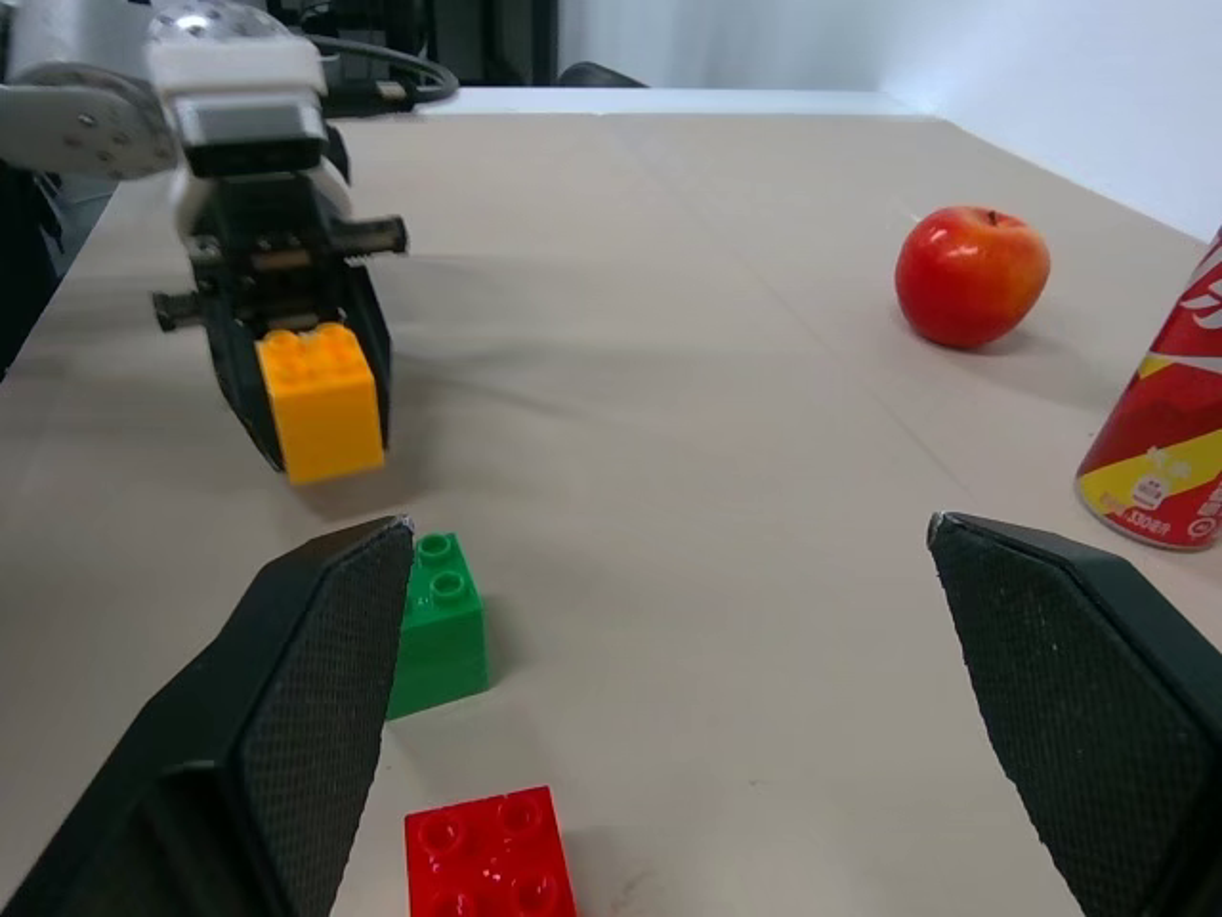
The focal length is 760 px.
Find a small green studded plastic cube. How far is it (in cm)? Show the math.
Location: (443, 654)
Edge pixels: (436, 703), (462, 549)
Apparent size = sqrt((462 - 436)^2 + (703 - 549)^2) = 156 px
Real size: about 4.7 cm
Distance = focal length * real size / apparent size = 760 * 4.7 / 156 = 22.9 cm
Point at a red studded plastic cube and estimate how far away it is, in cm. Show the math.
Location: (485, 858)
Edge pixels: (406, 860), (563, 851)
Apparent size = sqrt((563 - 406)^2 + (860 - 851)^2) = 157 px
Real size: about 3.3 cm
Distance = focal length * real size / apparent size = 760 * 3.3 / 157 = 16.0 cm
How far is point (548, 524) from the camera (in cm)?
28.6
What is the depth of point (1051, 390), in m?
0.398
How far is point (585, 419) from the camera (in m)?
0.341
